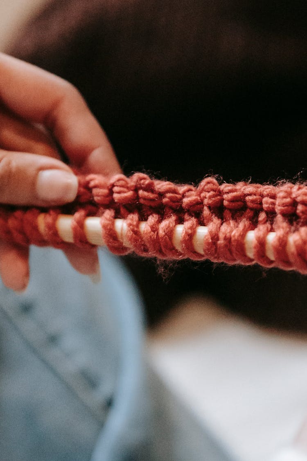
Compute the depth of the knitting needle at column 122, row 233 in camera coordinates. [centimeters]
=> 21.0
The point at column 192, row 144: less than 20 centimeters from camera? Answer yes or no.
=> No.
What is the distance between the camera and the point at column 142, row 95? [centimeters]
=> 29.9
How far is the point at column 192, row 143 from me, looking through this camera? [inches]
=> 12.0
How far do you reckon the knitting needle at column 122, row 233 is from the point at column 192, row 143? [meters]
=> 0.108
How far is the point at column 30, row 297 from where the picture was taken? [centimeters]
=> 28.5
